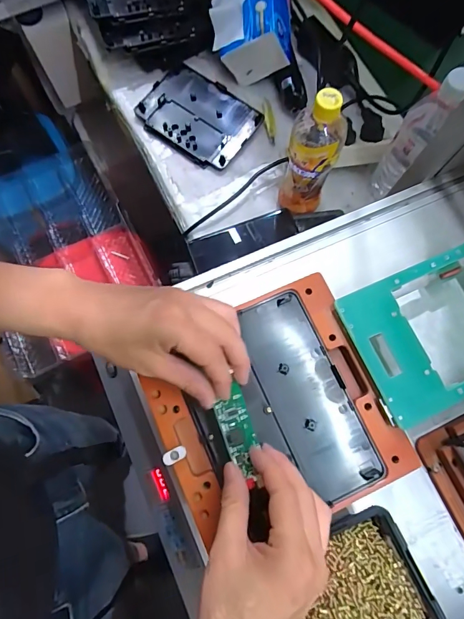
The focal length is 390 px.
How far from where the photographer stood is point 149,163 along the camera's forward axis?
2.153 ft

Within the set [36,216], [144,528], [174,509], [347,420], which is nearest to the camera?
[347,420]

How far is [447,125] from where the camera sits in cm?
42.1

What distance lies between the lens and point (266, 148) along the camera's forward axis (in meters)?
0.66

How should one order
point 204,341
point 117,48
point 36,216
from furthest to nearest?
1. point 36,216
2. point 117,48
3. point 204,341

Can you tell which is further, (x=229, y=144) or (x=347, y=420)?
(x=229, y=144)

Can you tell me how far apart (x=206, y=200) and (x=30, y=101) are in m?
0.69

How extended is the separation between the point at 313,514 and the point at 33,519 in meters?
0.26

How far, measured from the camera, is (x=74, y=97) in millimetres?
875

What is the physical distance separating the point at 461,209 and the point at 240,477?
40.5cm

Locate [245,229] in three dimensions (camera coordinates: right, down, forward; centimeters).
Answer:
(2.0, -12.2, 59.5)

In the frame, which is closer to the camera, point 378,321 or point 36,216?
point 378,321

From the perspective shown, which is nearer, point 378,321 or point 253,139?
point 378,321

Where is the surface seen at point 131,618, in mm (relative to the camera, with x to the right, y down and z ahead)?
(-275, 843, 1067)

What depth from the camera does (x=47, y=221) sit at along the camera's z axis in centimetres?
94.5

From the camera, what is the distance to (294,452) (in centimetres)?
35.2

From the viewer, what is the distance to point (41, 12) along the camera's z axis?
0.69 metres

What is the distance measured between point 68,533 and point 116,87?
27.35 inches

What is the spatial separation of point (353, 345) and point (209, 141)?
45.9cm

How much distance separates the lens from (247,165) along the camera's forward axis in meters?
0.65

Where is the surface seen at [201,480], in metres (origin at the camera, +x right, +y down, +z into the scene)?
(-0.027, 0.148, 0.339)

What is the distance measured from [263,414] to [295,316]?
0.318 feet

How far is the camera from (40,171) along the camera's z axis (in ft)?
3.15
